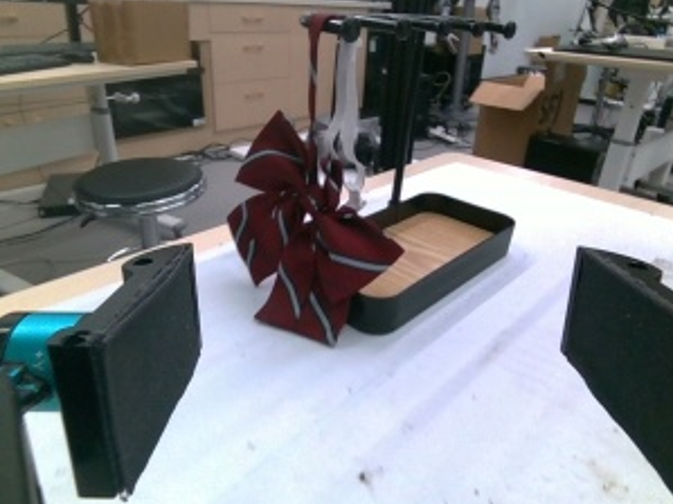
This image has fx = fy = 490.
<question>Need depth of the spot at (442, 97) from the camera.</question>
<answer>3566 mm</answer>
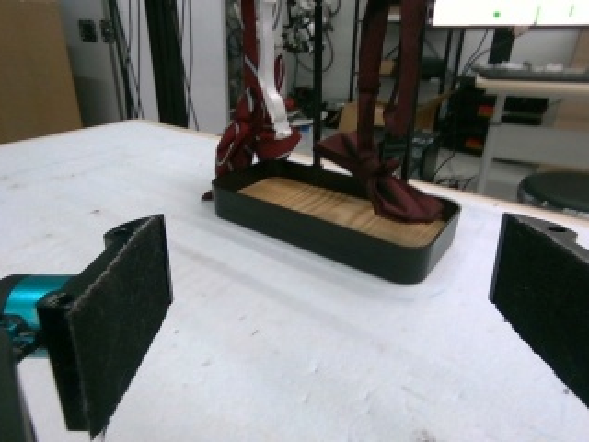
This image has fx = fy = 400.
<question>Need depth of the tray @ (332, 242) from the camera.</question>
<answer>291 mm</answer>
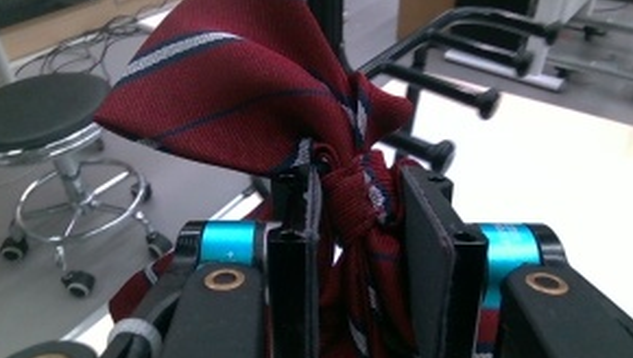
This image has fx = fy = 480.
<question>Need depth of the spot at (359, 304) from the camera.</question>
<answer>92 mm</answer>
